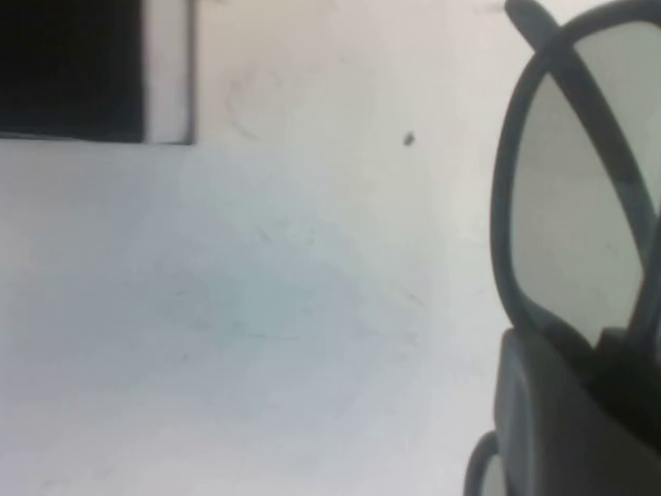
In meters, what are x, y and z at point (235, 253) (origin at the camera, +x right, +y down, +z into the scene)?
(-0.029, 0.002, 0.195)

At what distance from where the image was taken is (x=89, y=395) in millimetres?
210

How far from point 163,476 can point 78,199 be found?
0.305ft

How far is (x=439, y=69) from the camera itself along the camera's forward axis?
0.18 meters

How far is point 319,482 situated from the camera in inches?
7.88

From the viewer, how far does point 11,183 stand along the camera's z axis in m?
0.21

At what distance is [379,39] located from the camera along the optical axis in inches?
7.03

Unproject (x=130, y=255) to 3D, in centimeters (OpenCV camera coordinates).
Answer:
(-6.3, 0.3, 20.3)

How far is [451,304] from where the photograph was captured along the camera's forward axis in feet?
0.60

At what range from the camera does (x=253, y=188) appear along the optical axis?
0.19 meters

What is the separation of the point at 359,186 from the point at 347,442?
0.257 ft

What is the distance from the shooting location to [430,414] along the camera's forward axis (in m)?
0.19

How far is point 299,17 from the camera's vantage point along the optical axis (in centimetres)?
18.2

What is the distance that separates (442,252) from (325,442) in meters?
0.07

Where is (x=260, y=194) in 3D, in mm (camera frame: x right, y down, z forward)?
(-21, -16, 191)

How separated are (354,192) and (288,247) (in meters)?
0.03

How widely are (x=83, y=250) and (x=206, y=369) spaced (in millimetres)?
54

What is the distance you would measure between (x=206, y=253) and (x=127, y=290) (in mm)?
29
